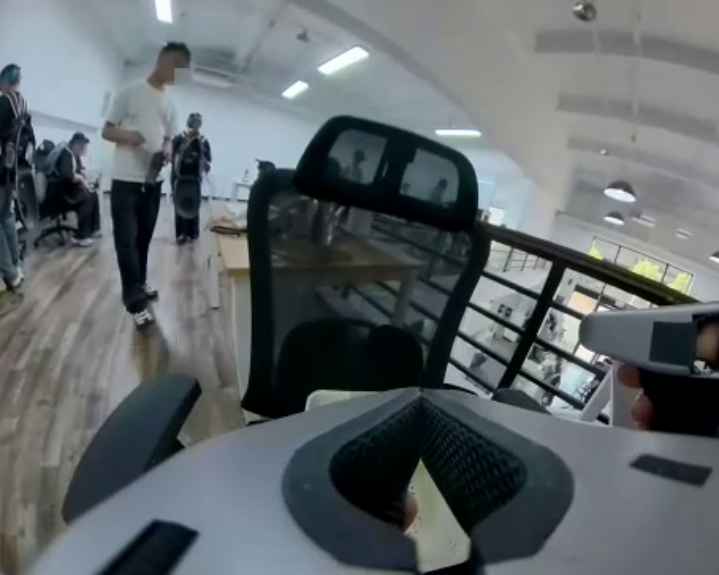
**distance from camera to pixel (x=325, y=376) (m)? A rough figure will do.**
0.51 metres.

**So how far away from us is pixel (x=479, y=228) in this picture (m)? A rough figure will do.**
0.47 metres.

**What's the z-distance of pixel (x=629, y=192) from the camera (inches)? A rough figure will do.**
73 inches.

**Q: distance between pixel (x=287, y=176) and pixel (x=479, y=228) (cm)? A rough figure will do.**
41 centimetres.

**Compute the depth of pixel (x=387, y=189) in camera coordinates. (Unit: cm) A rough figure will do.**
42 centimetres.

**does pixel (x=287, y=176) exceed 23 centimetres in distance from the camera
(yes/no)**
Yes.

